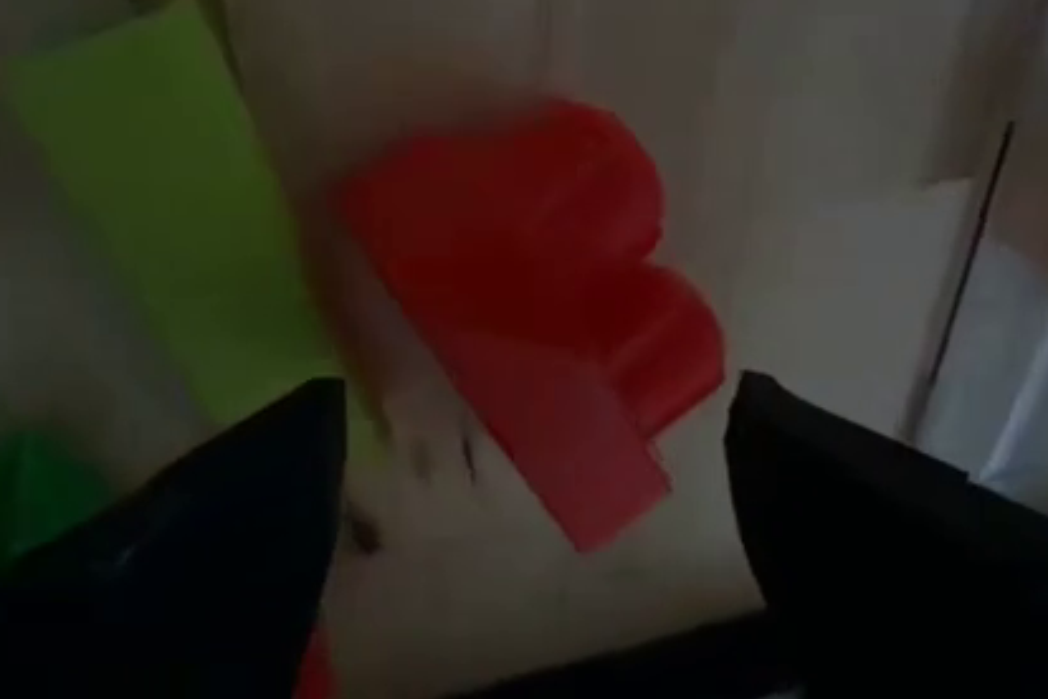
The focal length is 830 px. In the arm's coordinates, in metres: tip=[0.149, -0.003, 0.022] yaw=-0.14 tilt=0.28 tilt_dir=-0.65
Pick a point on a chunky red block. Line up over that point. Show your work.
Chunky red block: at (527, 307)
Going straight down, the gripper lands at: (530, 393)
Gap right in the image ≈ 0.000 m
Gap up in the image ≈ 0.013 m
Image right, in the arm's axes = (cos(yaw), sin(yaw)) = (cos(-0.14), sin(-0.14)) = (0.990, -0.140)
Image up, in the arm's axes = (-sin(yaw), cos(yaw)) = (0.140, 0.990)
Move = gap right * image right + gap up * image up = 0.000 * (0.990, -0.140) + 0.013 * (0.140, 0.990) = (0.002, 0.013) m
New position = tip + move = (0.149, -0.003) + (0.002, 0.013) = (0.151, 0.010) m
Length of the move = sqrt(0.002^2 + 0.013^2) = 0.013 m
Lined up to begin with (within 0.02 m)? 0.013 < 0.02, so yes
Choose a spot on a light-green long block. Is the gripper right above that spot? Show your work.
Light-green long block: at (160, 193)
Going straight down, the gripper lands at: (530, 393)
Gap right in the image ≈ -0.044 m
Gap up in the image ≈ 0.029 m
Image right, in the arm's axes = (cos(yaw), sin(yaw)) = (cos(-0.14), sin(-0.14)) = (0.990, -0.140)
Image up, in the arm's axes = (-sin(yaw), cos(yaw)) = (0.140, 0.990)
Move = gap right * image right + gap up * image up = -0.044 * (0.990, -0.140) + 0.029 * (0.140, 0.990) = (-0.039, 0.035) m
New position = tip + move = (0.149, -0.003) + (-0.039, 0.035) = (0.110, 0.032) m
Length of the move = sqrt((-0.039)^2 + 0.035^2) = 0.052 m
Lined up (within 0.02 m)? 0.052 >= 0.02, so no
